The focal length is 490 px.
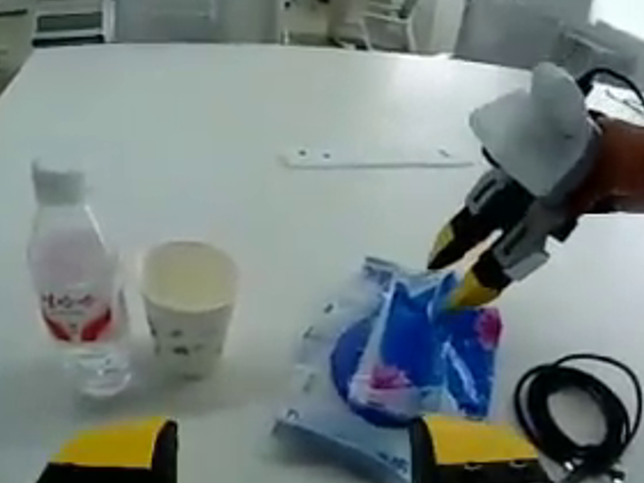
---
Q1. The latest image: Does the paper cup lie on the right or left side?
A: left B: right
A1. A

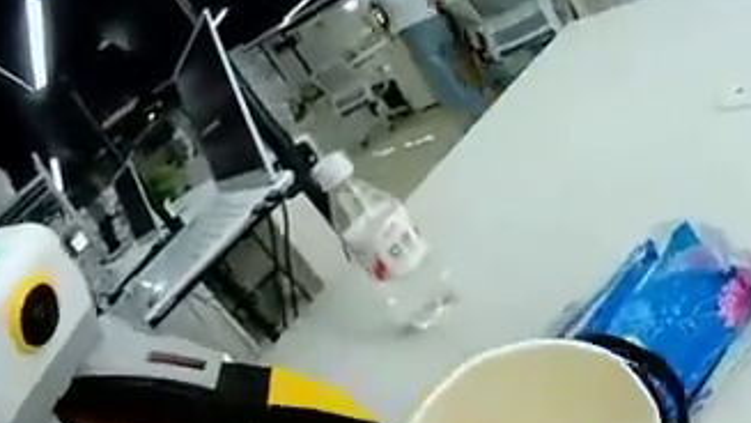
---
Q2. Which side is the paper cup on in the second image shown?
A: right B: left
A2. A

